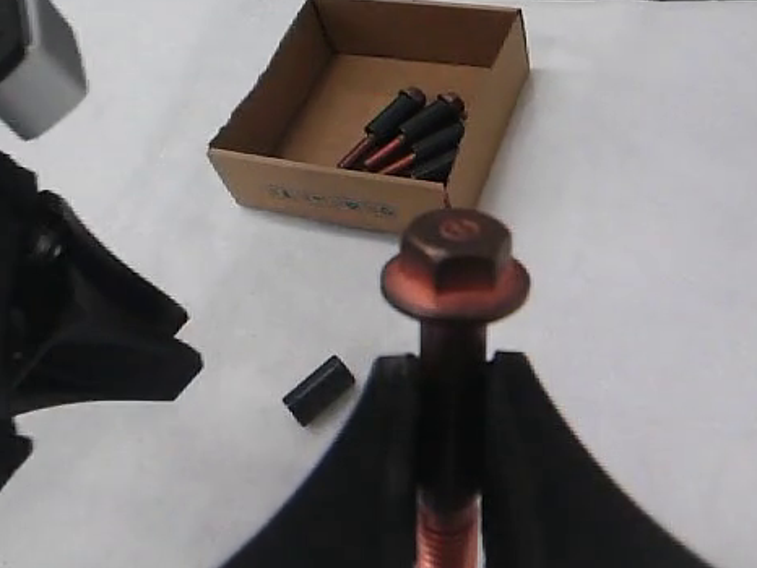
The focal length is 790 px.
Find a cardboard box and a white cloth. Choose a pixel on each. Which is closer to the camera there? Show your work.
Cardboard box: at (350, 51), depth ≈ 56.6 cm
White cloth: at (725, 177), depth ≈ 44.7 cm
Comparison: 44.7 < 56.6
Closer to the camera: white cloth
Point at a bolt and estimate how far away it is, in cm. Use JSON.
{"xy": [455, 278], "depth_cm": 9.7}
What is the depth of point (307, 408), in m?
0.390
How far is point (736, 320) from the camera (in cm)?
39.2
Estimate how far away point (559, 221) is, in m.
0.447
